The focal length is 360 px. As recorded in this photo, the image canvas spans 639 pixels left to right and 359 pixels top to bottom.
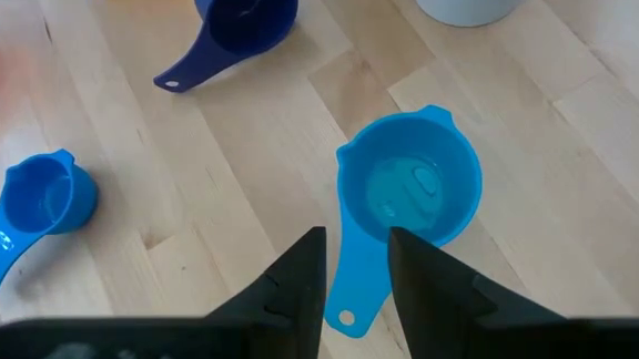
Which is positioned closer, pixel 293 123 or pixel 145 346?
pixel 145 346

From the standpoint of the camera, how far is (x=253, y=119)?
12.10 inches

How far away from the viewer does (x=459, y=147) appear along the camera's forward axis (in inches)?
8.70

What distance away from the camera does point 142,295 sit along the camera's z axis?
29.1 centimetres

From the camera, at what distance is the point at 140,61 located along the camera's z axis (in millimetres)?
341

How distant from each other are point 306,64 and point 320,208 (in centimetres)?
12.4

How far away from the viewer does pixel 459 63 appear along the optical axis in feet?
0.934

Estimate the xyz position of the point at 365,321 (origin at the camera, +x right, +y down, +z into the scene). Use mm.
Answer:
(28, 85, 214)

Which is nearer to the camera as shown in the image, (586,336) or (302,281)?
(586,336)

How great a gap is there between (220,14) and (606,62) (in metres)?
0.300

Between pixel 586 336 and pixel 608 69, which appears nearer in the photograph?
pixel 586 336

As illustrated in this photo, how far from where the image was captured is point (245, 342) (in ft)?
0.111

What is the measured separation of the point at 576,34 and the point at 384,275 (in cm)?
24.0

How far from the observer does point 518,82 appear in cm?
27.3

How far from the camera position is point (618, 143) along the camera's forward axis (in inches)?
9.86

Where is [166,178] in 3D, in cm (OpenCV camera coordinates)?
(-13.0, 0.0, 31.0)

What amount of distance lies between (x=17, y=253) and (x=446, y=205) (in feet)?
1.076
